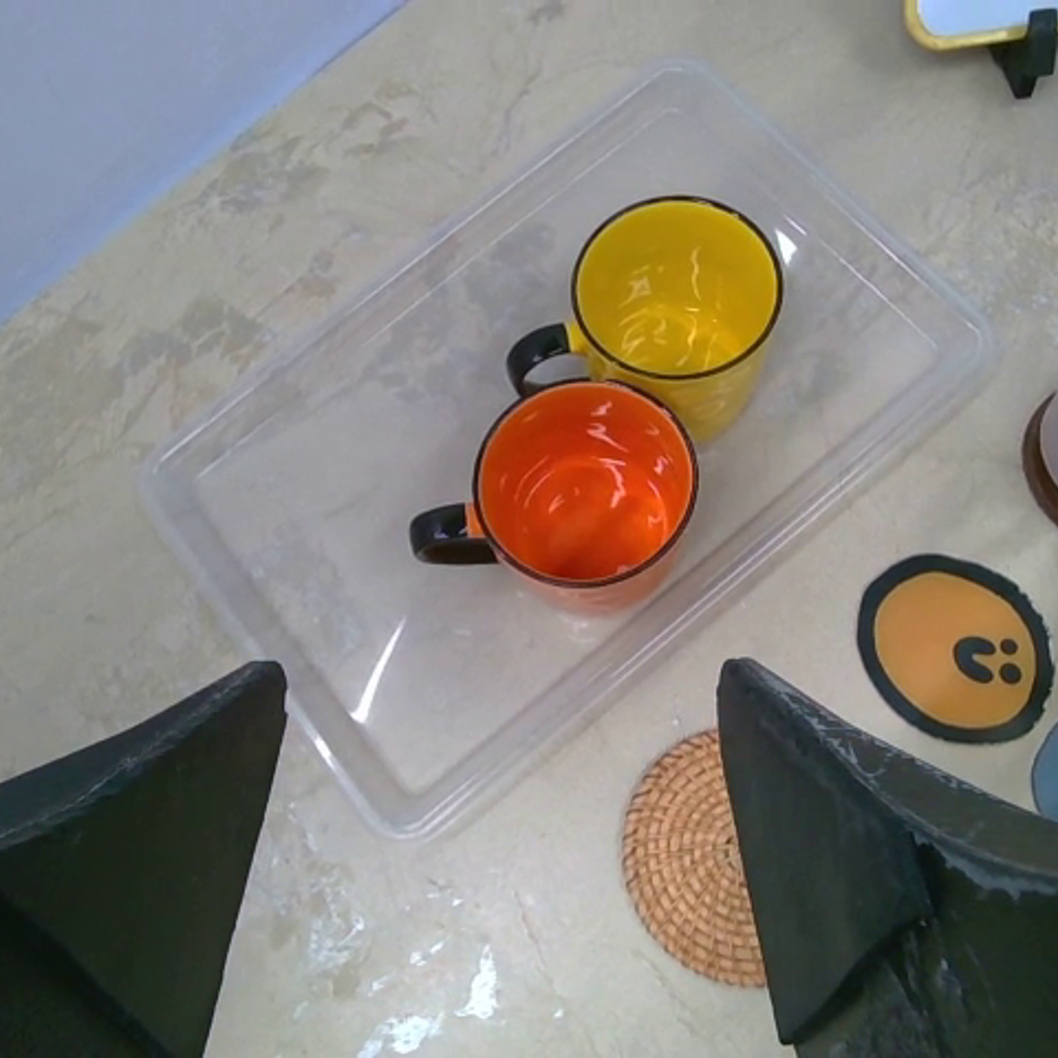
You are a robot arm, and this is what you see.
If the orange-centred coaster seen at [955, 644] were pushed a little toward the left edge of the frame, would it get farther from the centre?
no

Which way, left or right, is the correct direction to pan the camera to centre the orange-centred coaster seen at [955, 644]?
right

